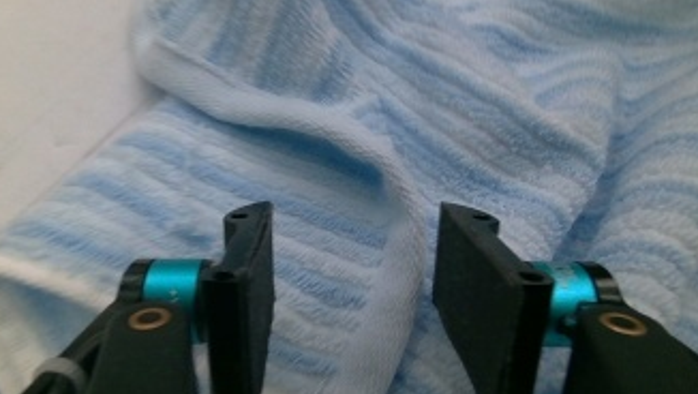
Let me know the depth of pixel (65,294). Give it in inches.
3.7 in
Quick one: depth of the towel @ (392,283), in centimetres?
10.7 cm
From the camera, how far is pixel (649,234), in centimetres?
12.3 cm
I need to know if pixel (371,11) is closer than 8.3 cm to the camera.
No
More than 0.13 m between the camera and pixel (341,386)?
No
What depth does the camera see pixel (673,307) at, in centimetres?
11.0 cm
